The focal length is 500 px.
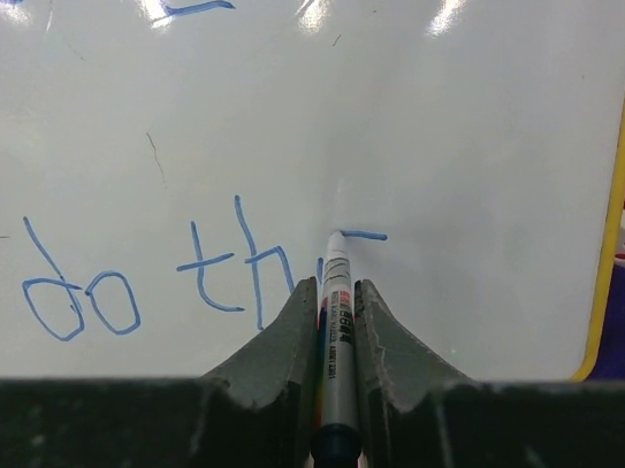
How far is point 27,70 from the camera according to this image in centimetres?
20.6

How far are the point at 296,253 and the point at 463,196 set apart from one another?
0.257ft

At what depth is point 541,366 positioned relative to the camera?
239mm

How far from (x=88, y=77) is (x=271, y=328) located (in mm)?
152

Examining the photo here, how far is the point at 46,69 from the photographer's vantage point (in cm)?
20.5

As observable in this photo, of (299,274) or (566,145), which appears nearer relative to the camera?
(566,145)

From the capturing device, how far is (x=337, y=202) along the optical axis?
215 millimetres

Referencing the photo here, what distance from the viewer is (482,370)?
0.244m

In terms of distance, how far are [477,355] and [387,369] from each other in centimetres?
17.8

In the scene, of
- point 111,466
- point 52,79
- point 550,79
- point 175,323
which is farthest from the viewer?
point 175,323

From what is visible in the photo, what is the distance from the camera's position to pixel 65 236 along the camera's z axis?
24.1cm

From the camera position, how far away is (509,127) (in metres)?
0.190

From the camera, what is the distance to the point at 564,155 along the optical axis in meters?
0.193

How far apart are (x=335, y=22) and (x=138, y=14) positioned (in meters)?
0.074

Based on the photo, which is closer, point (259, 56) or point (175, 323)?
point (259, 56)

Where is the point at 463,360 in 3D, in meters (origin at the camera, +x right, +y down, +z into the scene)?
(0.075, 0.063, 0.243)

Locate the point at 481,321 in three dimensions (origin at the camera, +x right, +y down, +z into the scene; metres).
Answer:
(0.081, 0.042, 0.232)

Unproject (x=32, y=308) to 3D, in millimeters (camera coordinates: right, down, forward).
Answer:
(-142, 38, 262)

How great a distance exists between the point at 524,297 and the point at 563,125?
80mm

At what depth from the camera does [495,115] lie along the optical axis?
0.621ft

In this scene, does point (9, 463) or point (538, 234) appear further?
point (538, 234)

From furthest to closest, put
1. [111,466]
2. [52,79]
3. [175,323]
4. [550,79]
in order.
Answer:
[175,323], [52,79], [550,79], [111,466]

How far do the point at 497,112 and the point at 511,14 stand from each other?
3.5cm
